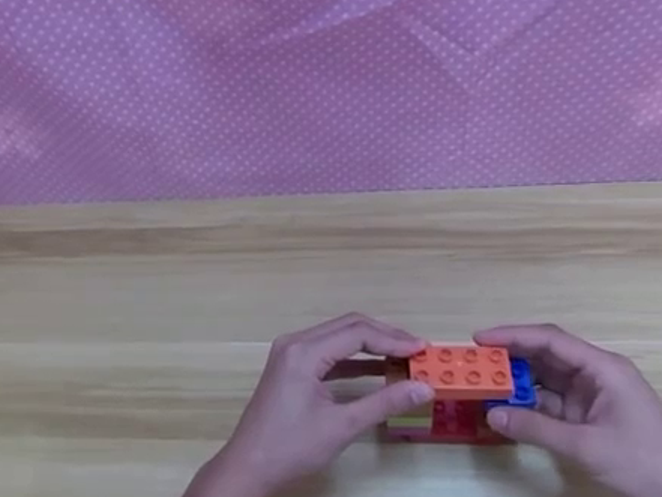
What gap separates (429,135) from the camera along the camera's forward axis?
0.682 m

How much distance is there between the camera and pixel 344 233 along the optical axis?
0.707 metres

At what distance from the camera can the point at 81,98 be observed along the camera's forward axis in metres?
0.622

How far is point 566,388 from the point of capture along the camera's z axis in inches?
20.69

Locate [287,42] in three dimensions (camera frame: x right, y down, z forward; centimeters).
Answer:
(-3.5, -18.9, 57.9)

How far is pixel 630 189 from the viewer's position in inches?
28.74

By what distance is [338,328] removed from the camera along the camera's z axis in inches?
19.03

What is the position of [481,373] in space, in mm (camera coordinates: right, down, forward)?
(95, 86, 491)

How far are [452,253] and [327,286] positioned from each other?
12.1 centimetres

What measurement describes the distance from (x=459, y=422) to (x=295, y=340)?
16.9 centimetres

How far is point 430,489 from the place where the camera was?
1.852ft

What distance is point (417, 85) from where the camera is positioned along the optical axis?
0.629 metres

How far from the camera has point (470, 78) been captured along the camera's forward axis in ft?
2.038

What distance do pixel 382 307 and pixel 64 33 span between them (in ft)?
1.260

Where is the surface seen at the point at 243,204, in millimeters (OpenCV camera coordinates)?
(-92, -51, 752)
